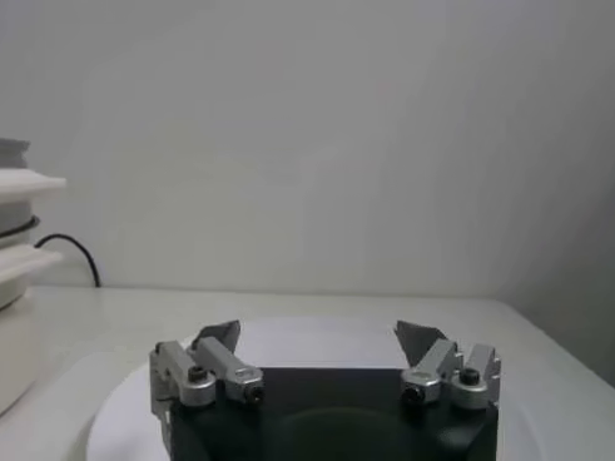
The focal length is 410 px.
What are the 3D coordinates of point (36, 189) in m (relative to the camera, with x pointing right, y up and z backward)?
(-0.202, 0.030, -0.301)

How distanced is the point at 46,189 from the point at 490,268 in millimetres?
581

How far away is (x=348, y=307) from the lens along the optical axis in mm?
591

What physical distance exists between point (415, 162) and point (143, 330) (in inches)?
16.98

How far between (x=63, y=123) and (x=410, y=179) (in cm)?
52.5

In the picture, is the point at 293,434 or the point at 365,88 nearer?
the point at 293,434

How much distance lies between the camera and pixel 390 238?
2.038 feet

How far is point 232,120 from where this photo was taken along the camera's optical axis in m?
0.594

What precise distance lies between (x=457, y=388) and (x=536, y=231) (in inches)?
21.72

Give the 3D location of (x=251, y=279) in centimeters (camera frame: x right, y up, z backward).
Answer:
(-8.8, -7.7, -64.0)

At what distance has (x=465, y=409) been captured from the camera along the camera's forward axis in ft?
0.460

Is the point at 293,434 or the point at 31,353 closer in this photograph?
the point at 293,434

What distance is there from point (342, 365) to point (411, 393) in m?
0.284

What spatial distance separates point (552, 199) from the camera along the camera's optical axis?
602mm

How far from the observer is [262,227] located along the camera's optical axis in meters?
0.623

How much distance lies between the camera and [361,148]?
59.5 centimetres

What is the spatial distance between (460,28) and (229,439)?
59.7 cm

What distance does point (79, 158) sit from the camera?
2.016ft

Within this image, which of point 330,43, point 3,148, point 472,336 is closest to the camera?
point 3,148

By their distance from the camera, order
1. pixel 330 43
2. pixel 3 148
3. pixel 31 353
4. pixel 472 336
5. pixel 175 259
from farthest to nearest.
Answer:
pixel 175 259 → pixel 330 43 → pixel 472 336 → pixel 31 353 → pixel 3 148

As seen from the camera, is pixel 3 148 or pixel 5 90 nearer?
pixel 3 148

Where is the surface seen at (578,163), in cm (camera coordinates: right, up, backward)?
(38.7, 9.6, -59.1)

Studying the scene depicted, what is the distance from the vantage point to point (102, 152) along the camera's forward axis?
2.006 ft
